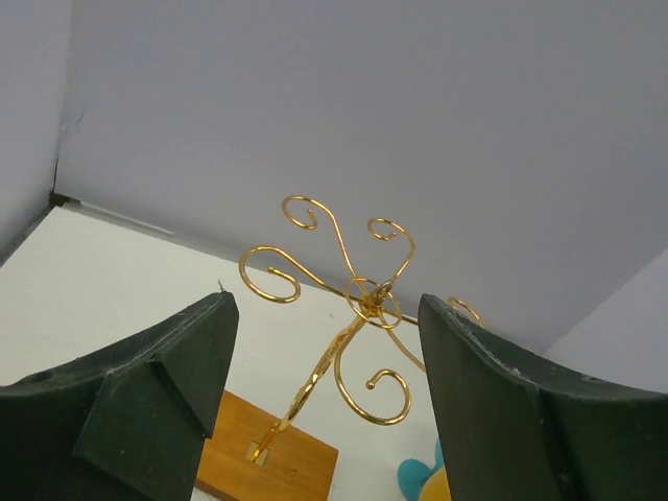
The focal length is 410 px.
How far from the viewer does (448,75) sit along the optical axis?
25.02 inches

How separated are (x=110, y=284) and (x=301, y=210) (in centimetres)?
34.7

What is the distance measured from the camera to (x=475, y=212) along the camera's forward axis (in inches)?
31.73

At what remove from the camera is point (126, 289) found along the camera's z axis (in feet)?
2.102

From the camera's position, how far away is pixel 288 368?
669 mm

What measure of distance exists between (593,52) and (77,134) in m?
0.832

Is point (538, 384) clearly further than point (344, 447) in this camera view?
No

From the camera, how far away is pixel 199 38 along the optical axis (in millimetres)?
585

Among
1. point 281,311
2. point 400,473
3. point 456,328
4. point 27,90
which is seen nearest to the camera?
point 456,328

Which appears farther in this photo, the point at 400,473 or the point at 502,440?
the point at 400,473

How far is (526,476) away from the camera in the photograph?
66 mm

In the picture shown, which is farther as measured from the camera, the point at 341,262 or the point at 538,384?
the point at 341,262

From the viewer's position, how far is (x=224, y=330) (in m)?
0.134

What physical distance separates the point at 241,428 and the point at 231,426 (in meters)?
0.014

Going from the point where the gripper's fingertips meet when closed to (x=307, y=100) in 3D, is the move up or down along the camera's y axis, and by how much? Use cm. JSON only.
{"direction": "up", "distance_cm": 26.1}

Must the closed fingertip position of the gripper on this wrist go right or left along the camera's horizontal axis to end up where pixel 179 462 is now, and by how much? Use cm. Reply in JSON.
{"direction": "left", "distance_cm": 3.4}

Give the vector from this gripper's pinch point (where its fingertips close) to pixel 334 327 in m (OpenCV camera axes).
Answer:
(-0.003, 0.124, 0.643)

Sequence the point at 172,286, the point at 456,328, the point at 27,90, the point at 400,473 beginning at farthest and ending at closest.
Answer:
the point at 172,286 > the point at 400,473 > the point at 27,90 > the point at 456,328

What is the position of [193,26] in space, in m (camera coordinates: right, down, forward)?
(-0.206, -0.324, 0.575)

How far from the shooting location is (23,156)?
0.578 metres

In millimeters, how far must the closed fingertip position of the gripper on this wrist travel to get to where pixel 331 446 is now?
521

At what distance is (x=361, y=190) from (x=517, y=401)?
710 mm

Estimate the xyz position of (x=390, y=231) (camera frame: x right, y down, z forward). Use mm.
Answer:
(105, -47, 822)

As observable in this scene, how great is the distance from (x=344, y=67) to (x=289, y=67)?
0.276ft

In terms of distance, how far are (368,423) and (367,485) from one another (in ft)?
0.326

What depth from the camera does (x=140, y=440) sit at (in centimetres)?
8.0

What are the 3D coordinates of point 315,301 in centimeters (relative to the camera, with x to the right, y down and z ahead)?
(-4.6, 9.4, 82.5)
